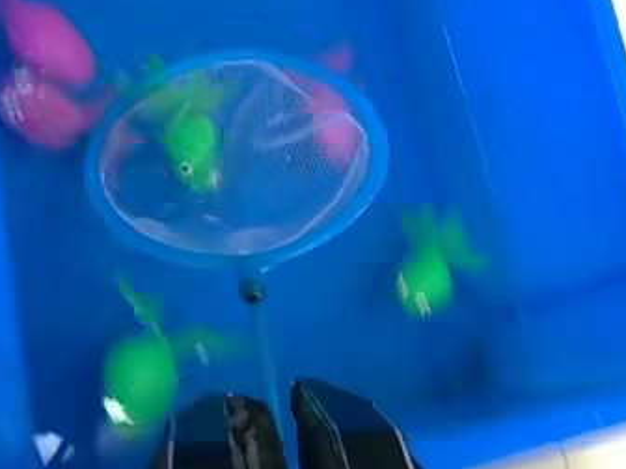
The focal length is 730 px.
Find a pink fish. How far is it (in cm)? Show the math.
Position in the image: (43, 40)
Opposite edges: (8, 37), (53, 7)
Span in pixels = sqrt((53 - 8)**2 + (37 - 7)**2) = 54 px
True span ~ 1.5 cm
Distance = focal length * true span / span in pixels = 730 * 1.5 / 54 = 20.3 cm
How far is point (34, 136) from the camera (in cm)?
19.4
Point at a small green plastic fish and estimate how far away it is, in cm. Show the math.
Position in the image: (440, 254)
Opposite edges: (404, 221), (453, 296)
Span in pixels = sqrt((453 - 404)**2 + (296 - 221)**2) = 90 px
True span ~ 3.1 cm
Distance = focal length * true span / span in pixels = 730 * 3.1 / 90 = 25.1 cm
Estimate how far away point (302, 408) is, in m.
0.086
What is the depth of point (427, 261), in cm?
25.1
